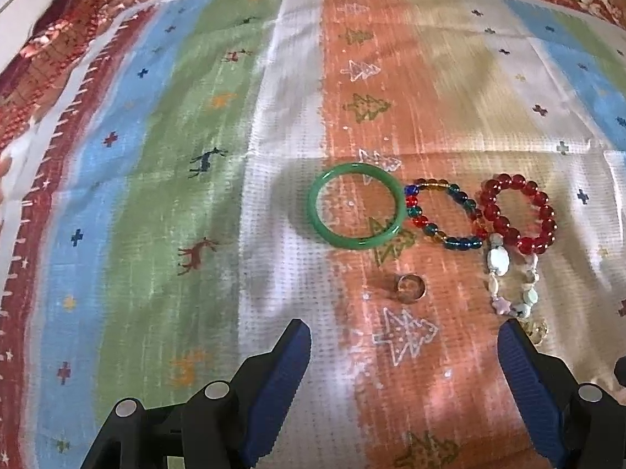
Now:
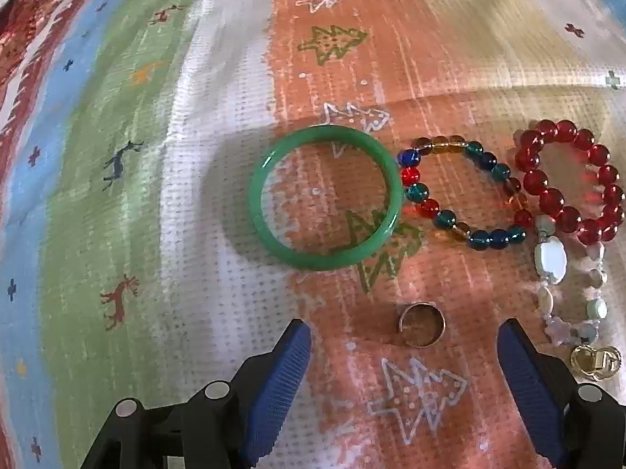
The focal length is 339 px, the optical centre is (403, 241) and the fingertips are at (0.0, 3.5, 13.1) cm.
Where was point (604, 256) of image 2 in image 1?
[537, 263]
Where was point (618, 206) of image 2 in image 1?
[550, 233]
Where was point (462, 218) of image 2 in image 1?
[442, 229]
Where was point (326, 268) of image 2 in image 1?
[354, 249]
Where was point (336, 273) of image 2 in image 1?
[360, 252]
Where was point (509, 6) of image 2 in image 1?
[492, 91]
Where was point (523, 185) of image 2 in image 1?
[483, 213]
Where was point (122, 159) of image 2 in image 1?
[209, 159]
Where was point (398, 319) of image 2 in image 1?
[396, 284]
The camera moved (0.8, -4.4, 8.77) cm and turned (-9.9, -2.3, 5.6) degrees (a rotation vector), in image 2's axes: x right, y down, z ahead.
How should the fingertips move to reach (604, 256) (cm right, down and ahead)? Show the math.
In image 1: (537, 263)
Lens distortion: noticeable, but triangulation still works here
Corrected for the turn = (537, 263) rotated by (9.9, 2.3, -5.6) degrees = (553, 190)
Parallax in y = 190 − 256 = -66 px
Pixels from centre = 190 − 241 = -51 px
Depth = (focal length × move down − pixels from centre × move ahead) / parallax = (339 × (-4.4) − (-51) × 8.77) / (-66) = (-1491.6 − (-447.27)) / (-66) = -1044.33 / (-66) = 15.8 cm
Right of the camera ≈ 10.7 cm
Down from the camera ≈ 0.8 cm
Offset = (right, down, depth) − fingertips = (10.7, 0.8, 15.8) − (0.0, 3.5, 13.1) = (10.7, -2.7, 2.7) cm
If I closed now, would that point be between the fingertips? no
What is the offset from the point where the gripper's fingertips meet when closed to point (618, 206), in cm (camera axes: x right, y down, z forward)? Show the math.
In image 1: (550, 233)
Lens distortion: too large to triangulate
Depth ≈ 16.2 cm
Right of the camera ≈ 12.0 cm
Down from the camera ≈ -2.0 cm
Offset = (right, down, depth) − fingertips = (12.0, -2.0, 16.2) − (0.0, 3.5, 13.1) = (12.0, -5.5, 3.1) cm
If I closed now, would that point be between the fingertips? no
